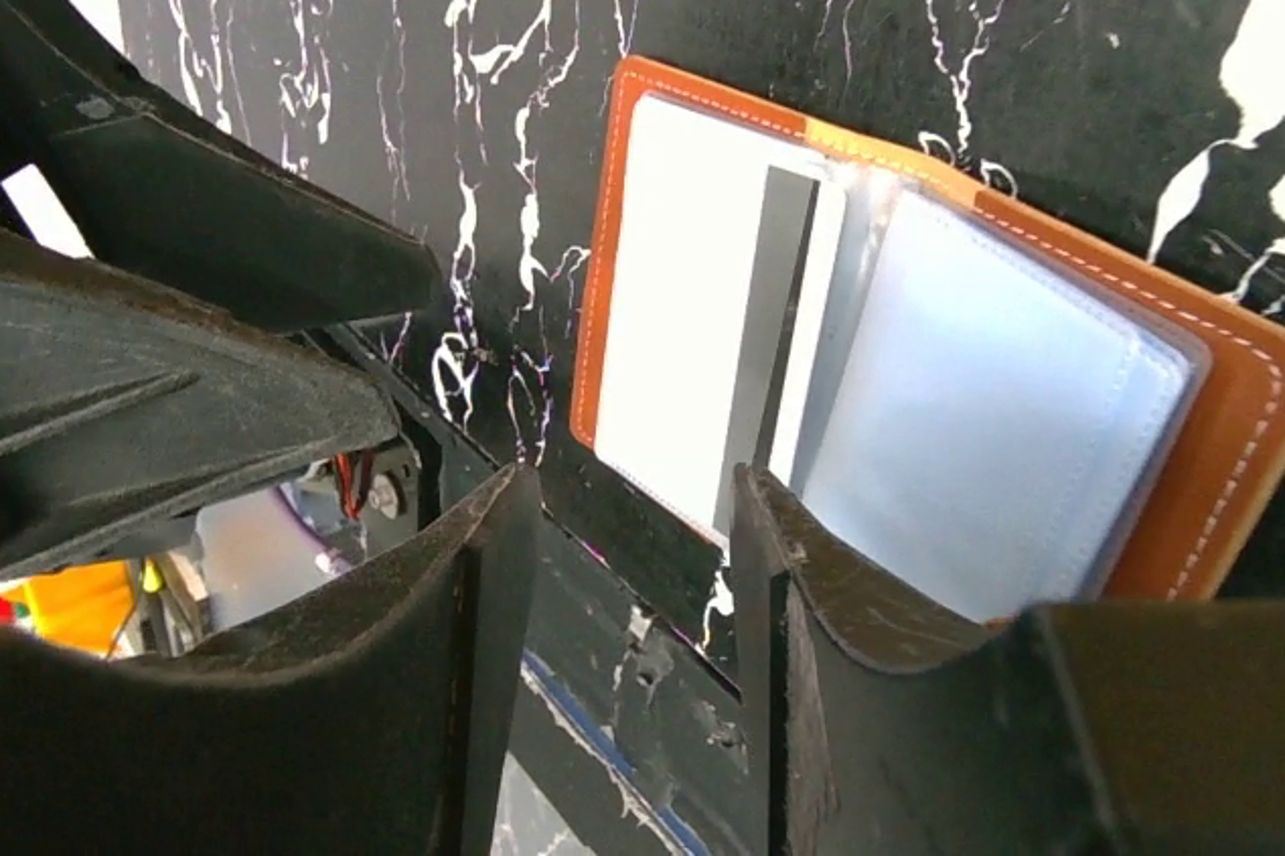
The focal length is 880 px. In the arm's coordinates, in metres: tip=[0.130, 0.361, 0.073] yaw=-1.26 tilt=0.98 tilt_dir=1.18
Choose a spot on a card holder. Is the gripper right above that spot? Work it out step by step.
Card holder: pixel (1225, 374)
Spot straight below the gripper: (803, 419)
Gap right in the picture ~ 0.072 m
Gap up in the picture ~ 0.026 m
Picture right, in the arm's axes = (cos(yaw), sin(yaw)) = (cos(-1.26), sin(-1.26)) = (0.306, -0.952)
Picture up, in the arm's axes = (-sin(yaw), cos(yaw)) = (0.952, 0.306)
Move = gap right * picture right + gap up * picture up = 0.072 * (0.306, -0.952) + 0.026 * (0.952, 0.306) = (0.047, -0.061) m
New position = tip + move = (0.130, 0.361) + (0.047, -0.061) = (0.177, 0.300) m
Length of the move = sqrt(0.047**2 + (-0.061)**2) = 0.077 m
Lined up (within 0.02 m)? 0.077 >= 0.02, so no
